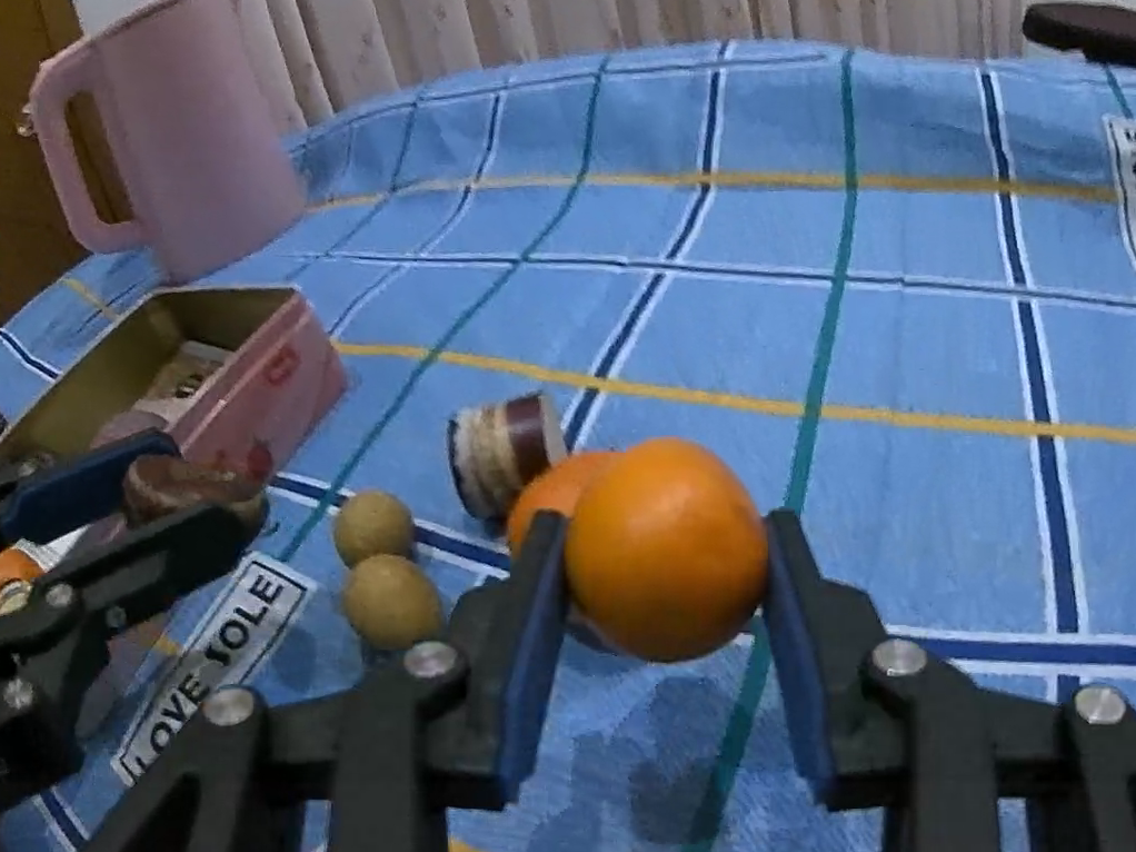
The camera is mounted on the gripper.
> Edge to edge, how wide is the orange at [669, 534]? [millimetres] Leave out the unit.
34
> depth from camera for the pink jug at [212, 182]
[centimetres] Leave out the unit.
40.9
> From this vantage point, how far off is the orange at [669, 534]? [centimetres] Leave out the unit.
10.0
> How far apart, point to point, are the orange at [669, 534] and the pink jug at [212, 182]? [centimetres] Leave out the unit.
47.7
